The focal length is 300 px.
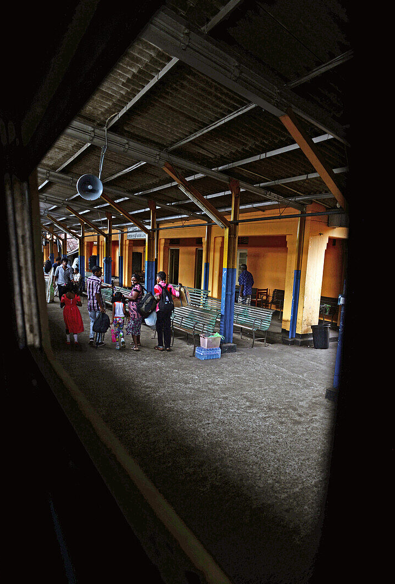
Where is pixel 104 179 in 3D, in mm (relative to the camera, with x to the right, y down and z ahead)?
(-3243, -3907, 10338)

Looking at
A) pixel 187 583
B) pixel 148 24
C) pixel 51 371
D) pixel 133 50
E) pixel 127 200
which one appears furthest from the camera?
pixel 127 200

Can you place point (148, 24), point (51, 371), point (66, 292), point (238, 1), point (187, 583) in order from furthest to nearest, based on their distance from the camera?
1. point (66, 292)
2. point (238, 1)
3. point (51, 371)
4. point (148, 24)
5. point (187, 583)

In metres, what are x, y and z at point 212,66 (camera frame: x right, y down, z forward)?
(0.18, -2.69, 3.57)

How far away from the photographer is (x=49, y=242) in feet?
89.3

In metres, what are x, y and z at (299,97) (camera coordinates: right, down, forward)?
(1.42, -2.69, 4.15)

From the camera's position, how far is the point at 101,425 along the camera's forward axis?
1684 mm

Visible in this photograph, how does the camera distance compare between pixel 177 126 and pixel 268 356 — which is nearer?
pixel 177 126

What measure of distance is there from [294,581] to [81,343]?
6.68 m

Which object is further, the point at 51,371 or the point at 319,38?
the point at 319,38

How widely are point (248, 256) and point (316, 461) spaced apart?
11848mm

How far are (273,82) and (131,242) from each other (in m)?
18.0

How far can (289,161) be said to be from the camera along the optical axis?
6459mm

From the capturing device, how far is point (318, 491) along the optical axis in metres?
2.99

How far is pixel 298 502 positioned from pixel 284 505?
0.15 meters

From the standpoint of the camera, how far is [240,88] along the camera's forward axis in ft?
12.5

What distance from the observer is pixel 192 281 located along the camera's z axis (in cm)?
1701

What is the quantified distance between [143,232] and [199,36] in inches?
384

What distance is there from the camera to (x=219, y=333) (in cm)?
835

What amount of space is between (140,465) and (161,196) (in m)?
10.2

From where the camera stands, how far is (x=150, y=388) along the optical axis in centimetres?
517

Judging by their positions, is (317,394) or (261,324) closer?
(317,394)

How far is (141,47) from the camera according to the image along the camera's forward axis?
4007 millimetres
